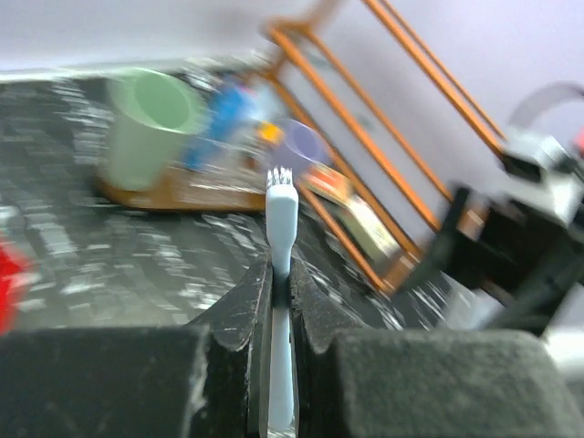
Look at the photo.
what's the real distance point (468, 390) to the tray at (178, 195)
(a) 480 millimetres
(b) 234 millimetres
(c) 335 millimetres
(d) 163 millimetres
a
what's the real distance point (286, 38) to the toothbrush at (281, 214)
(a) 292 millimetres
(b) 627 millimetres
b
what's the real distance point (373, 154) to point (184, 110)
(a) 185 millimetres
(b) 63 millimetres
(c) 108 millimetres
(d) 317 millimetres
d
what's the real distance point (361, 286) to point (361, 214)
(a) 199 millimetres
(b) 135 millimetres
b
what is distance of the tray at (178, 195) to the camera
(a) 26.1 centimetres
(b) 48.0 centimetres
b
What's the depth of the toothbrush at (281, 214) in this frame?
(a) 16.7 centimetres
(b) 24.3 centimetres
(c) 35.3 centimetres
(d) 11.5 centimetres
d
